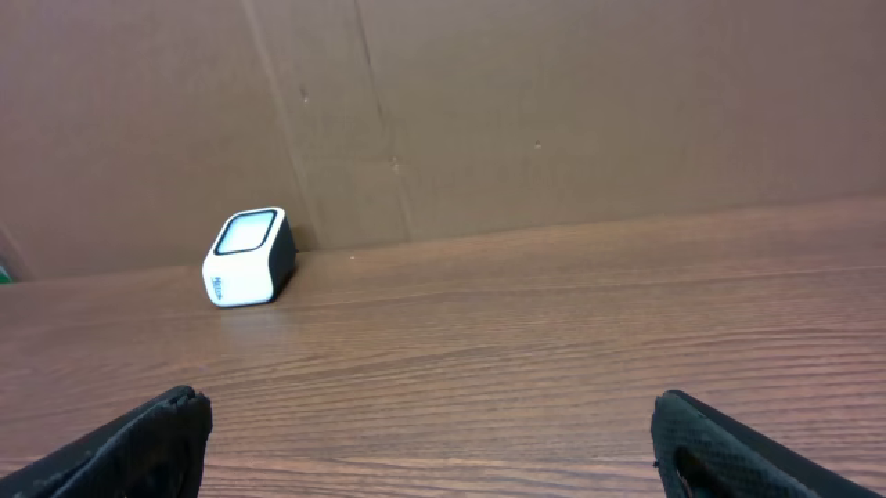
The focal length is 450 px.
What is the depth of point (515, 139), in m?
0.581
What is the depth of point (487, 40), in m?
0.536
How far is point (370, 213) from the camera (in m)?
0.661
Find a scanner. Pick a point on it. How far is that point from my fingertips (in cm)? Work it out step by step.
Where the fingertips would meet: pixel (438, 411), depth ≈ 9.5 cm
Scanner: pixel (249, 256), depth ≈ 55.4 cm
Ahead = object depth - fingertip depth = 55.4 - 9.5 = 45.9 cm
Right of the fingertips ≈ -23.4 cm
Down from the fingertips ≈ -2.3 cm
Distance = sqrt(ahead^2 + right^2 + down^2) = sqrt(45.9^2 + (-23.4)^2 + (-2.3)^2) = 51.6 cm
